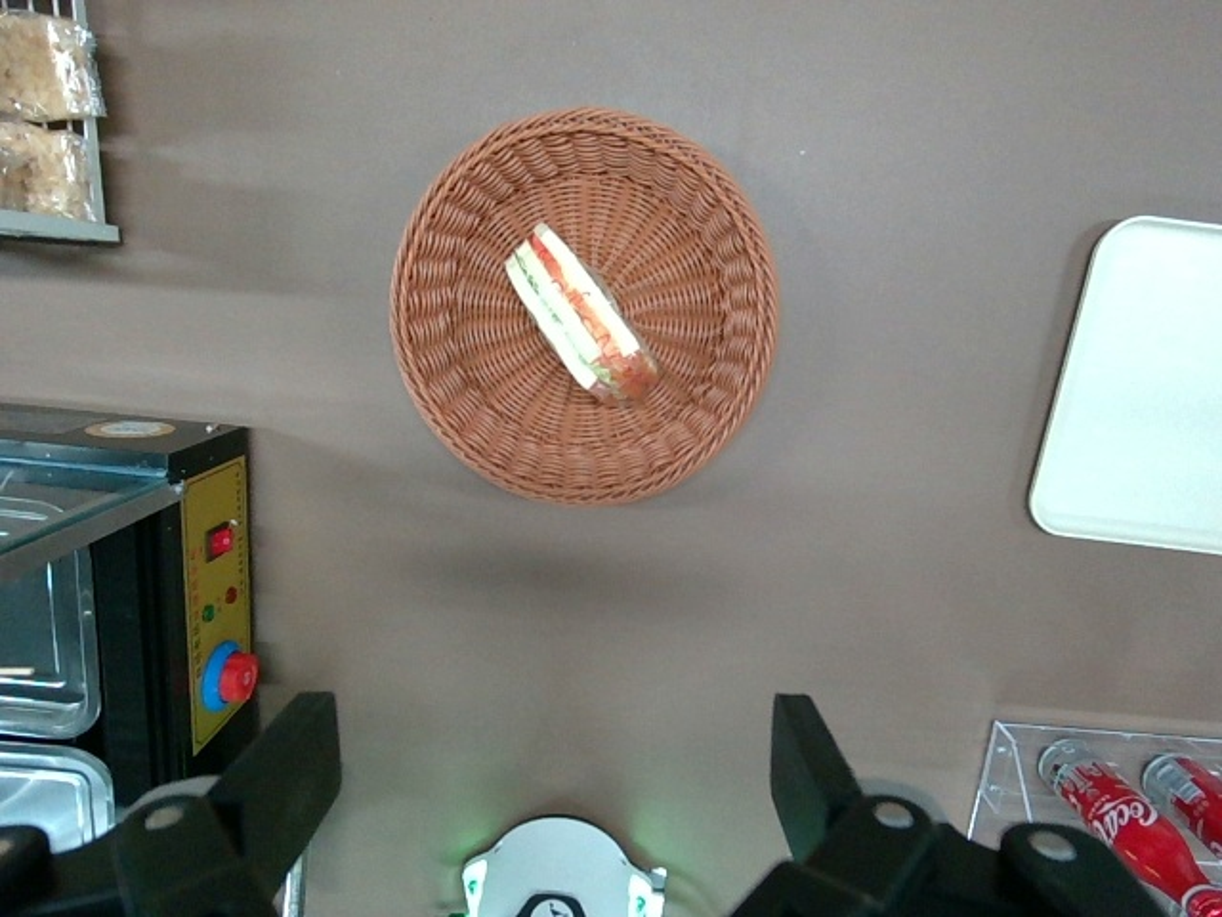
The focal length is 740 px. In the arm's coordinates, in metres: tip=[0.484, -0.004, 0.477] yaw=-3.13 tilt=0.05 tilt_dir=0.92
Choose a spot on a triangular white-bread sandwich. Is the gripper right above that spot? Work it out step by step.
Triangular white-bread sandwich: pixel (579, 316)
Where the gripper would land: (616, 415)
Error right in the picture ≈ -0.022 m
Error up in the picture ≈ 0.082 m
Picture right, in the arm's axes = (cos(yaw), sin(yaw)) = (cos(-3.13), sin(-3.13)) = (-1.000, -0.012)
Picture up, in the arm's axes = (-sin(yaw), cos(yaw)) = (0.012, -1.000)
Move = error right × picture right + error up × picture up = -0.022 × (-1.000, -0.012) + 0.082 × (0.012, -1.000) = (0.023, -0.082) m
Target = tip + move = (0.484, -0.004) + (0.023, -0.082) = (0.507, -0.086) m
Distance to move = √(0.023² + (-0.082)²) = 0.085 m
Lined up (within 0.02 m)? 0.085 ≥ 0.02, so no
